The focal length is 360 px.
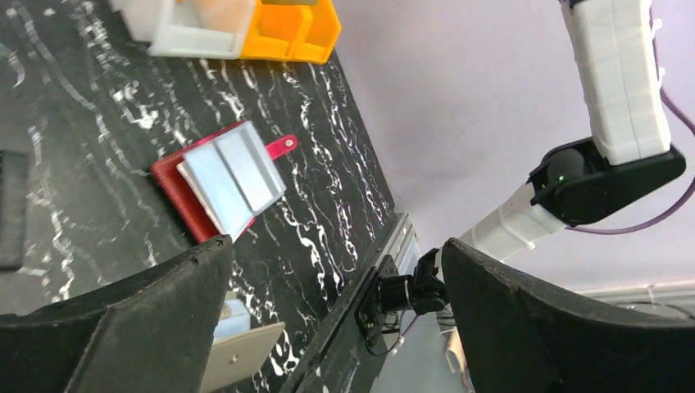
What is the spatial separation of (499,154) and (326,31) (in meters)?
0.439

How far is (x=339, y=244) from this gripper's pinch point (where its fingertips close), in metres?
0.435

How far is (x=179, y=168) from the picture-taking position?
31.5 centimetres

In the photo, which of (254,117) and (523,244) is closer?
(254,117)

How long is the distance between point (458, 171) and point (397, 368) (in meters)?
0.435

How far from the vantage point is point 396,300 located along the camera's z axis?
61.6 centimetres

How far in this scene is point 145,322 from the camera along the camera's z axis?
0.273ft

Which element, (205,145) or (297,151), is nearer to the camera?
(205,145)

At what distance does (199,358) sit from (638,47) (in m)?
0.420

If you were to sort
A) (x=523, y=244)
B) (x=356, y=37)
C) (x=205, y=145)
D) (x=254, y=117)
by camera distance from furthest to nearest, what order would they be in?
(x=356, y=37), (x=523, y=244), (x=254, y=117), (x=205, y=145)

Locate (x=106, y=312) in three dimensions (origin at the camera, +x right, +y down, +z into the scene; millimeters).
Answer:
(-47, 22, 70)

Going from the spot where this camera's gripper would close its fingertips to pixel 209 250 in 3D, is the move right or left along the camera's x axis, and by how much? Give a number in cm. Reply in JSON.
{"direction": "left", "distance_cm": 4.4}

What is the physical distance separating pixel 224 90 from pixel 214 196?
163 mm

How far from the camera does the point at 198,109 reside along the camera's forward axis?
0.388 meters

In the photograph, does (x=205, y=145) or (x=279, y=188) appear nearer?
(x=205, y=145)

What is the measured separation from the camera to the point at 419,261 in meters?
0.625

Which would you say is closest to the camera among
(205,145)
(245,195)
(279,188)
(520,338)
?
(520,338)

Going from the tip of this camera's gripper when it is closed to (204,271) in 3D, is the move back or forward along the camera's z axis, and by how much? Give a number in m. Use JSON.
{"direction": "back", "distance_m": 0.031}

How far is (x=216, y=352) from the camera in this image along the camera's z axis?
26.3 cm

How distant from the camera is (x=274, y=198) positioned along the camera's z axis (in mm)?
421

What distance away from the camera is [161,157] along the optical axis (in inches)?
13.15

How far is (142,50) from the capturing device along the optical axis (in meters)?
0.342

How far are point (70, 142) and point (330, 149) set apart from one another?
1.360ft

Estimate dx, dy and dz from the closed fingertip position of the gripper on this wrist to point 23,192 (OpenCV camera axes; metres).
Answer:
(-0.209, -0.022, 0.084)

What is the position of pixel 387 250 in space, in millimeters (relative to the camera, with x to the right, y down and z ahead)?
(97, 108, 749)

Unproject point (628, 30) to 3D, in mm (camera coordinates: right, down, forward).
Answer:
(257, -151, 313)

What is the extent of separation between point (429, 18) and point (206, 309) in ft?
2.425
